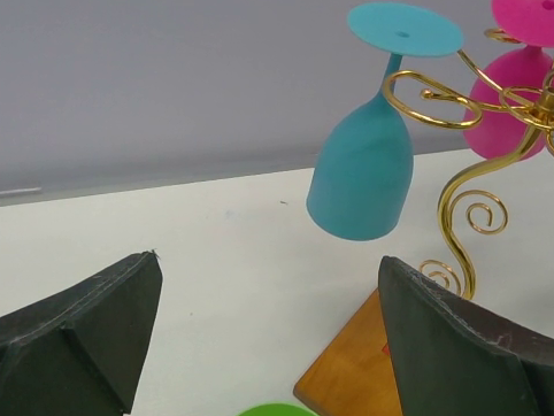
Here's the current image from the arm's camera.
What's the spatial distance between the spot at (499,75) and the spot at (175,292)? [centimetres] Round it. 40 centimetres.
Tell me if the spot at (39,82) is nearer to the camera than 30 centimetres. No.
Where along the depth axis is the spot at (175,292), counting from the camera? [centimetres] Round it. 53 centimetres.
